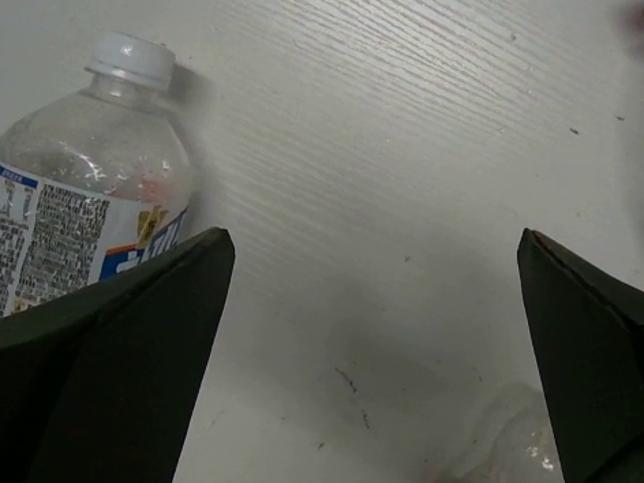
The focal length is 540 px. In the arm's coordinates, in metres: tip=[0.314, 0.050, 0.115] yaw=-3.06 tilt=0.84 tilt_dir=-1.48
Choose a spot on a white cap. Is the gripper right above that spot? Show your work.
White cap: at (141, 62)
Spot straight below the gripper: (387, 206)
Error right in the image ≈ -0.095 m
Error up in the image ≈ 0.060 m
Image right, in the arm's axes = (cos(yaw), sin(yaw)) = (cos(-3.06), sin(-3.06)) = (-0.997, -0.082)
Image up, in the arm's axes = (-sin(yaw), cos(yaw)) = (0.082, -0.997)
Move = error right × image right + error up × image up = -0.095 × (-0.997, -0.082) + 0.060 × (0.082, -0.997) = (0.100, -0.052) m
Target = tip + move = (0.314, 0.050) + (0.100, -0.052) = (0.414, -0.002) m
Length of the move = √(0.100² + (-0.052)²) = 0.113 m
Lined up (within 0.02 m)? 0.113 ≥ 0.02, so no
